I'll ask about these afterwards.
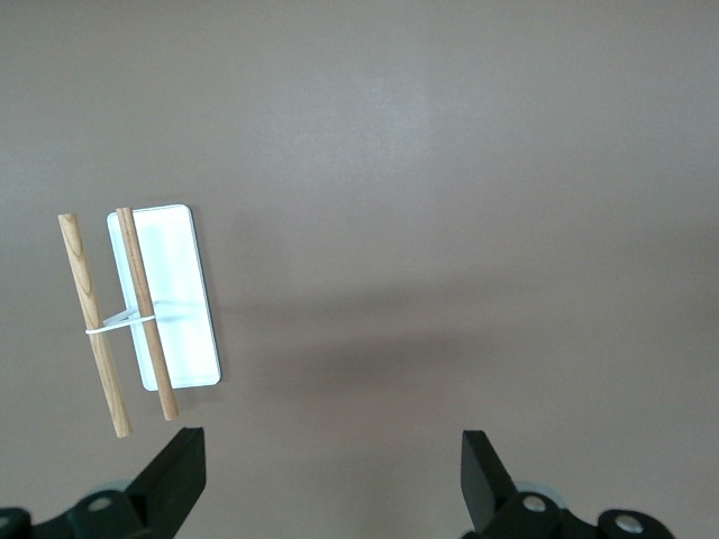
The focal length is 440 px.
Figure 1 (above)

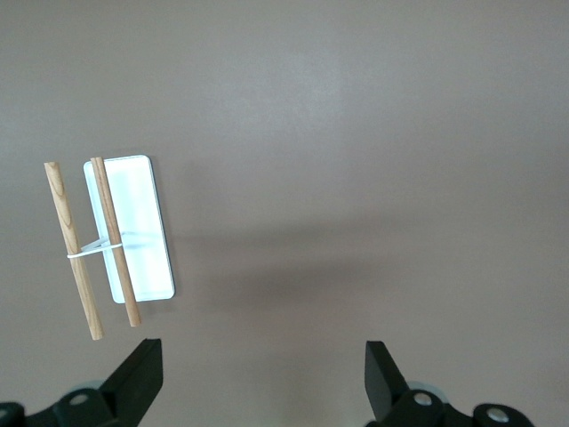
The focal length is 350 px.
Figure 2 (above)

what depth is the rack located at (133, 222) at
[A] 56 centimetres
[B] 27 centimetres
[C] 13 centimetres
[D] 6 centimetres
A
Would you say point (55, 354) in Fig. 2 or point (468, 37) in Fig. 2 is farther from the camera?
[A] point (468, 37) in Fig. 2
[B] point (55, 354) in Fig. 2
B
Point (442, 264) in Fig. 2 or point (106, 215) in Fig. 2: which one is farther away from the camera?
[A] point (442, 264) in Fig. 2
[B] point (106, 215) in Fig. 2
A
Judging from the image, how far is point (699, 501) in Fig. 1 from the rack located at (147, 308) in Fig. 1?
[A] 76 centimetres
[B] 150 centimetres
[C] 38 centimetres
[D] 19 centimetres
A
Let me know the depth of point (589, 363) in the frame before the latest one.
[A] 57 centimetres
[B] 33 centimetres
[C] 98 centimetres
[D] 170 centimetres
A
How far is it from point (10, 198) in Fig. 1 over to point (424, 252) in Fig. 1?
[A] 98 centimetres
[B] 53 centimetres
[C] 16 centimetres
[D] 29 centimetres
B
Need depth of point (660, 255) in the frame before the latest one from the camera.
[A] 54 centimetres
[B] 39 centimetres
A
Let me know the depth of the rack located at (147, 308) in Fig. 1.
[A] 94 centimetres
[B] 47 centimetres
B
